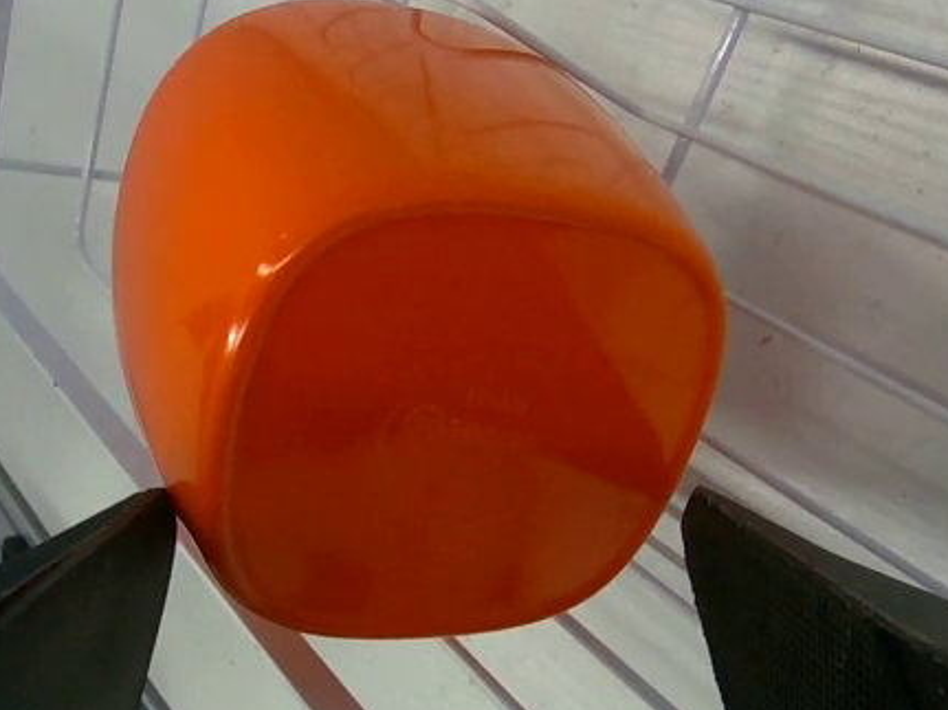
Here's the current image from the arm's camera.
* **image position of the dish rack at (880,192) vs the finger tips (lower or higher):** Higher.
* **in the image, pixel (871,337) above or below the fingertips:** Above.
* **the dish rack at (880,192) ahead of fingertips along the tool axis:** 3.0 inches.
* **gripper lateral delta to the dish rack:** Right 4.0 inches.
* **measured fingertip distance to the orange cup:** 1.8 inches.
